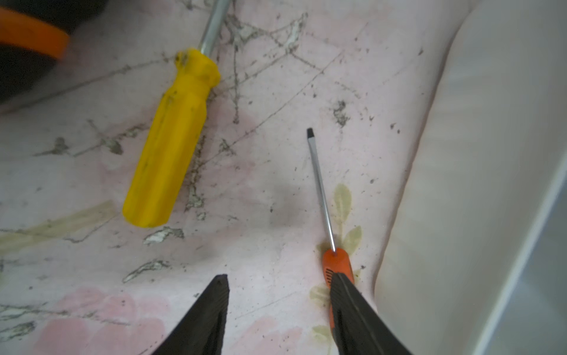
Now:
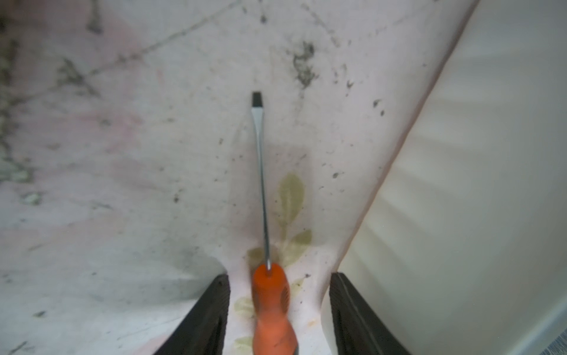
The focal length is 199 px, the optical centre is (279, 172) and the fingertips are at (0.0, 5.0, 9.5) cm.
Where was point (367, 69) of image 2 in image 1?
[382, 106]
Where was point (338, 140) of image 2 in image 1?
[370, 155]
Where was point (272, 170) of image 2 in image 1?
[327, 183]
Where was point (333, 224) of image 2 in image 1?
[376, 220]
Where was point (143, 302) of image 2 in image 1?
[251, 288]
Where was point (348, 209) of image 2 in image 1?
[385, 206]
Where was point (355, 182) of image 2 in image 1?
[387, 184]
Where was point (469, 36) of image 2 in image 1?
[449, 68]
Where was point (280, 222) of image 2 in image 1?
[336, 221]
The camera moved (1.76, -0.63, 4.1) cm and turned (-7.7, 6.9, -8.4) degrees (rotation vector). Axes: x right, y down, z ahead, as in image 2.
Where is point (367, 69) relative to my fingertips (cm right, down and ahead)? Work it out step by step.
In image 1: (382, 106)
Lens distortion: small
Corrected for the turn = (382, 106) rotated by (7.7, -6.9, 8.4) degrees = (368, 94)
Parallax in y = 94 − 69 = 25 px
Pixels from centre = 94 − 172 = -78 px
Depth = (focal length × move down − pixels from centre × move ahead) ÷ parallax = (199 × (-0.63) − (-78) × 4.1) ÷ 25 = (-125.37 − (-319.8)) ÷ 25 = 194.43 ÷ 25 = 7.8 cm
Right of the camera ≈ 3.5 cm
Down from the camera ≈ -3.8 cm
Offset = (right, down, depth) − fingertips = (3.5, -3.8, 7.8) − (0.0, 5.0, 9.5) = (3.5, -8.8, -1.7) cm
Between the fingers? no
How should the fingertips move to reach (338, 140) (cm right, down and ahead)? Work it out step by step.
In image 1: (370, 155)
Lens distortion: small
Corrected for the turn = (370, 155) rotated by (7.7, -6.9, 8.4) degrees = (347, 141)
Parallax in x = 347 − 338 = 9 px, too small to triangulate
Estimated depth ≈ 8.8 cm
Right of the camera = (x − centre x) × depth ÷ focal length = (338 − 279) × 8.8 ÷ 199 = 2.6 cm
Down from the camera = (y − centre y) × depth ÷ focal length = (140 − 172) × 8.8 ÷ 199 = -1.4 cm
Offset = (right, down, depth) − fingertips = (2.6, -1.4, 8.8) − (0.0, 5.0, 9.5) = (2.6, -6.4, -0.7) cm
Between the fingers? no
